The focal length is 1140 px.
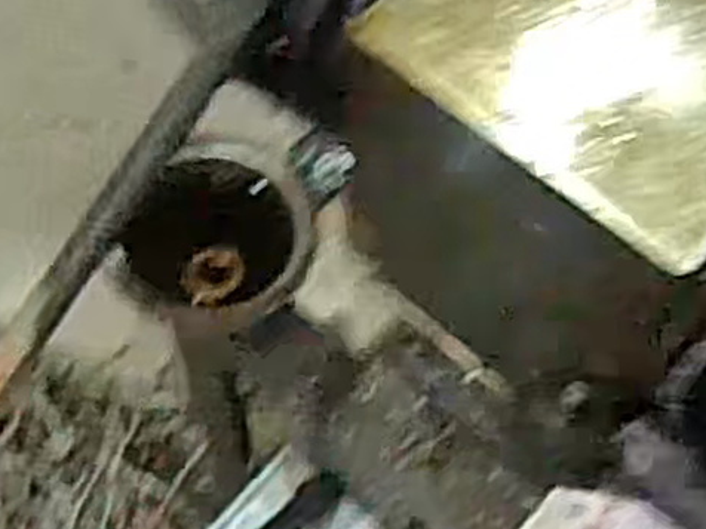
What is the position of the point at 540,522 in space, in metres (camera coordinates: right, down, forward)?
(0.111, 0.152, 0.668)

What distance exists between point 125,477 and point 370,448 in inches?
27.08

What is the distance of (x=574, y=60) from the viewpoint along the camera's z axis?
1.547 feet

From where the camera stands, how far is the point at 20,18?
7.779 feet

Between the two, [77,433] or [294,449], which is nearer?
[294,449]

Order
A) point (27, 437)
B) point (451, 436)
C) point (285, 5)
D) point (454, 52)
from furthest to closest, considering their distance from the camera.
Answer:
point (27, 437) > point (451, 436) > point (285, 5) > point (454, 52)

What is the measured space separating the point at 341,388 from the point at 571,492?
0.162 meters

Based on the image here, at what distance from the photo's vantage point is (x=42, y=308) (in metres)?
0.511

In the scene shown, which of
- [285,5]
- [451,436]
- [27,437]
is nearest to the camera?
[285,5]

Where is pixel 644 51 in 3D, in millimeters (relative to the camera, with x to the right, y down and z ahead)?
(121, -89, 469)

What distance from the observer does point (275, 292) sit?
72.8 cm

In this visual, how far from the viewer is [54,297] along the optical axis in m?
0.517

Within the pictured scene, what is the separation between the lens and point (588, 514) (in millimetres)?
651

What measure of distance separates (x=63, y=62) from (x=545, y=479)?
6.630ft

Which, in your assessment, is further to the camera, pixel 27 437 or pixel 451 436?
pixel 27 437

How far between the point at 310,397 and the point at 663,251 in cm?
35.5

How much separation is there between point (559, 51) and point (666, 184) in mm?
77

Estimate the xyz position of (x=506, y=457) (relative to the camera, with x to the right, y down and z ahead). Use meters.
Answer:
(0.093, 0.117, 0.690)

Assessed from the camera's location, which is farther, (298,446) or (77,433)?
(77,433)

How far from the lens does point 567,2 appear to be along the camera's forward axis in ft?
1.575

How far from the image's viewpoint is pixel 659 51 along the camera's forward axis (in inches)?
18.46

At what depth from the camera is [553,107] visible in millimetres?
463

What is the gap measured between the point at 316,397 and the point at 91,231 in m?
0.250
